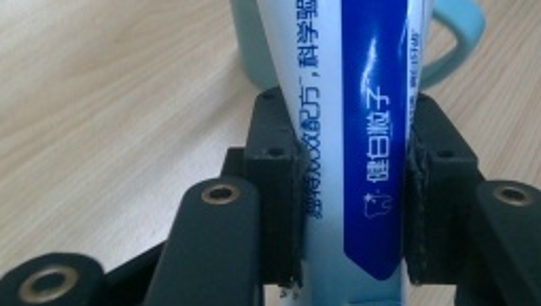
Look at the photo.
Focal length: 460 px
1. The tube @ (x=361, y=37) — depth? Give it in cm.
Maybe 7.5 cm.
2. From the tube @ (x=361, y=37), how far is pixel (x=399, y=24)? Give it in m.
Roughly 0.007 m in a straight line.
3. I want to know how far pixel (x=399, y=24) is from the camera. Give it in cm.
About 7.4 cm from the camera.
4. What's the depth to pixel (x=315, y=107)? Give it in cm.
Maybe 8.0 cm.
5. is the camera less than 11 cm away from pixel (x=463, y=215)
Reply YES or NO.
YES.
